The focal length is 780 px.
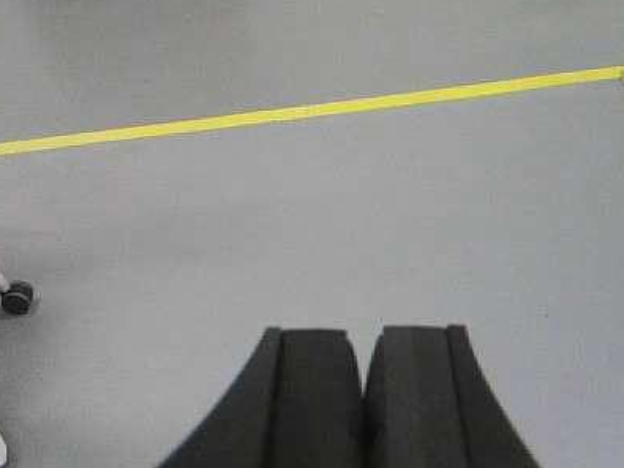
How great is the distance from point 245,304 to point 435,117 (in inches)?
27.01

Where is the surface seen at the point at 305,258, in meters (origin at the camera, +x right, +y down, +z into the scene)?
(-0.012, 0.047, 1.510)

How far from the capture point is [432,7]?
2.296 meters

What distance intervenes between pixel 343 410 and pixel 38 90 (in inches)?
90.98

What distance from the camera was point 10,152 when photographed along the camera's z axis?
2003mm

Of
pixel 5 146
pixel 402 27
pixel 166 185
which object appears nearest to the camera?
pixel 166 185

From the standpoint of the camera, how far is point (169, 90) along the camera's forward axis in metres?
2.139

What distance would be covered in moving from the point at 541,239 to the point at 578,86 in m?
0.569

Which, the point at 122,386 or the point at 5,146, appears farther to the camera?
the point at 5,146

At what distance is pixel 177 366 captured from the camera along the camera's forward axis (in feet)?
4.451

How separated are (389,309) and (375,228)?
8.94 inches

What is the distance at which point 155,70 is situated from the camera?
7.379ft

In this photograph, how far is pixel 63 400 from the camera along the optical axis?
134.3 cm

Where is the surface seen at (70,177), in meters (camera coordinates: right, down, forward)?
(-0.562, -0.133, 1.871)

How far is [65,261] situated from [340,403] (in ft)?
5.227

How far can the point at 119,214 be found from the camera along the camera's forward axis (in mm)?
1723

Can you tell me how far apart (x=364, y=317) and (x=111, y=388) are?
434 mm

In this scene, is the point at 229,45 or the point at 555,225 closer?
the point at 555,225

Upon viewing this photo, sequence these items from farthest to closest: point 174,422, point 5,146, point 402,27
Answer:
point 402,27 → point 5,146 → point 174,422

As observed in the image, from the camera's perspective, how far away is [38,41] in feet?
8.294

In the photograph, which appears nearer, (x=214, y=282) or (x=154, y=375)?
(x=154, y=375)

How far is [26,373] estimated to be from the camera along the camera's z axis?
4.606 ft

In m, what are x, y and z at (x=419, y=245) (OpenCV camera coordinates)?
(0.204, 0.023, 1.484)
